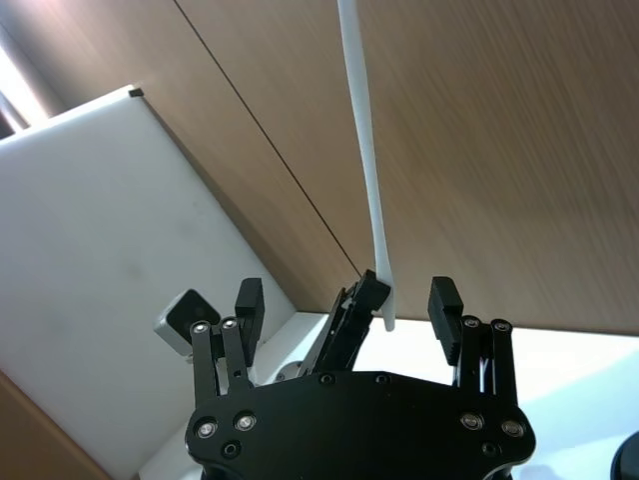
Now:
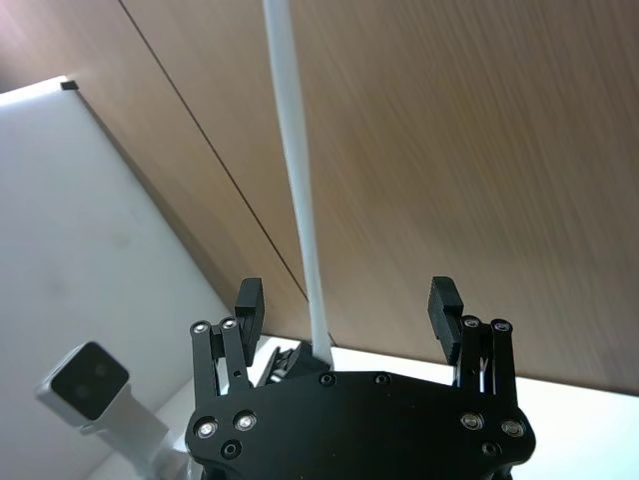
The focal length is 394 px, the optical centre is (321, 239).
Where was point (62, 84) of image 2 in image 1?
[129, 92]
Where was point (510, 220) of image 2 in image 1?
[549, 178]
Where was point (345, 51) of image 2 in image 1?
[388, 36]
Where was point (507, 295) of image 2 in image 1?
[551, 252]
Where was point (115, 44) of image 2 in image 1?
[178, 51]
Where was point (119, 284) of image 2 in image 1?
[186, 269]
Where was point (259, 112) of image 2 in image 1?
[310, 100]
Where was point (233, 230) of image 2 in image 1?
[287, 214]
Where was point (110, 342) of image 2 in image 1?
hidden
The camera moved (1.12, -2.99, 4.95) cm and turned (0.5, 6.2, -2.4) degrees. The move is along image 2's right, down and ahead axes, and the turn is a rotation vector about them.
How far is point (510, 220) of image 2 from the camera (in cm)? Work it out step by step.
In image 1: (549, 178)
Lens distortion: small
Without the rotation = (549, 178) rotated by (-0.5, -6.2, 2.4) degrees = (497, 193)
Parallax in y = 193 - 220 = -27 px
Pixels from centre = 193 - 239 = -46 px
Depth = (focal length · move down - pixels from centre · move ahead) / parallax = (394 · (-2.99) - (-46) · 4.95) / (-27) = (-1178.06 - (-227.7)) / (-27) = -950.36 / (-27) = 35.2 cm
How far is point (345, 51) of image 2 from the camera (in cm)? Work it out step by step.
In image 1: (388, 36)
Lens distortion: small
Without the rotation = (388, 36) rotated by (-0.5, -6.2, 2.4) degrees = (353, 45)
Parallax in x = 353 - 345 = 8 px, too small to triangulate
Depth by eye ≈ 35.8 cm
